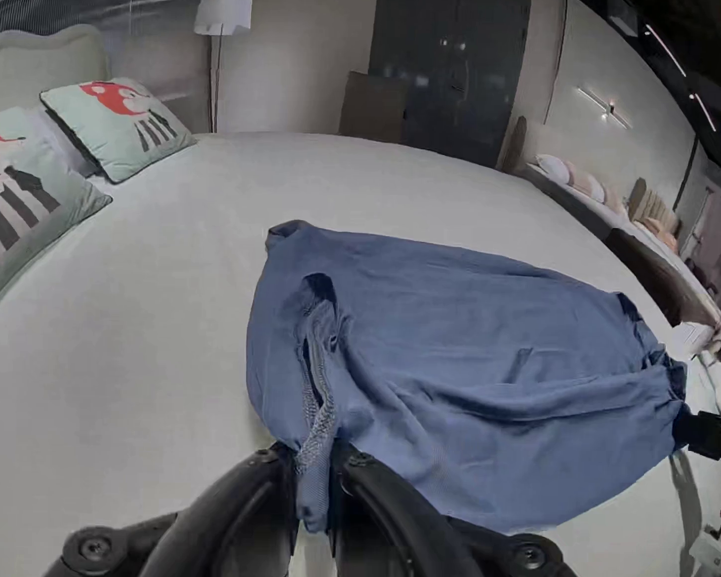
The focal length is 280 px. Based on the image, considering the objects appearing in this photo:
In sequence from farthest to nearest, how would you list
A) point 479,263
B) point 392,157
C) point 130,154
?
point 392,157 → point 130,154 → point 479,263

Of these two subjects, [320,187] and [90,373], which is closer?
[90,373]

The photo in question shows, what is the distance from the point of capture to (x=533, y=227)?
23.97 inches

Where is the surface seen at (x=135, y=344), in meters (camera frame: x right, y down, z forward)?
(-0.190, 0.043, 0.185)

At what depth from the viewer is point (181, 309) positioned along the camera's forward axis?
0.742 ft

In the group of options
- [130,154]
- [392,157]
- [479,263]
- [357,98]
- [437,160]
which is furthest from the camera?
[357,98]

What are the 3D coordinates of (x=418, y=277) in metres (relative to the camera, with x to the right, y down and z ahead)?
(0.066, -0.014, 0.322)

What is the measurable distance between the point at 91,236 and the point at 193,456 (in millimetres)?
401

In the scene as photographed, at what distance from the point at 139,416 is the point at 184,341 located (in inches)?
2.94

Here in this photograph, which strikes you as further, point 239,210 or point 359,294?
point 239,210

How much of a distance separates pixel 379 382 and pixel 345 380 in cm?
2.3

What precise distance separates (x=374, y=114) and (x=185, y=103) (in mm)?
1379

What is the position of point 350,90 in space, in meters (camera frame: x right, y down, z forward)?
(-0.017, -1.244, 1.508)

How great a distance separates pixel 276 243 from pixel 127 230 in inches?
9.84

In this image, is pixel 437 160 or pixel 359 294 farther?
pixel 437 160

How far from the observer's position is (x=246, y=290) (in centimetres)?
26.0

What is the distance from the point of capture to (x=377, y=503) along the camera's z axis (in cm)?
5.9

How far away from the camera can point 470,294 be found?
0.306m

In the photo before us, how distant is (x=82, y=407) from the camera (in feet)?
0.421

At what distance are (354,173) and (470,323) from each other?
475 mm

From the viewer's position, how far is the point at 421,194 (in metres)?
0.584

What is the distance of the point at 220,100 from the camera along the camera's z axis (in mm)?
1929

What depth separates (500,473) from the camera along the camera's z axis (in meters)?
0.151
